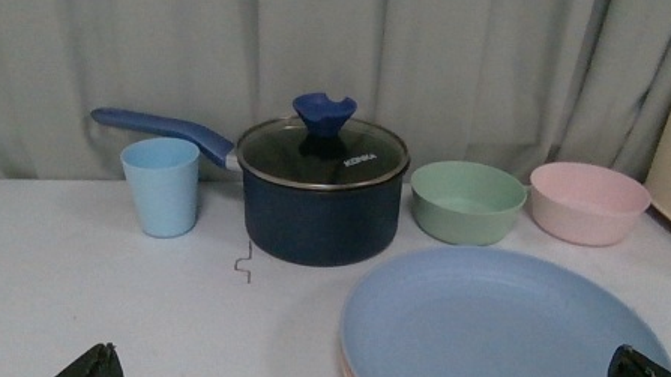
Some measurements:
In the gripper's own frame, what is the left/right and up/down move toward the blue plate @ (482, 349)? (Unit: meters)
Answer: right 0.134 meters, down 0.243 meters
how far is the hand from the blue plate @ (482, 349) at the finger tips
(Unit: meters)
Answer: roughly 0.389 meters
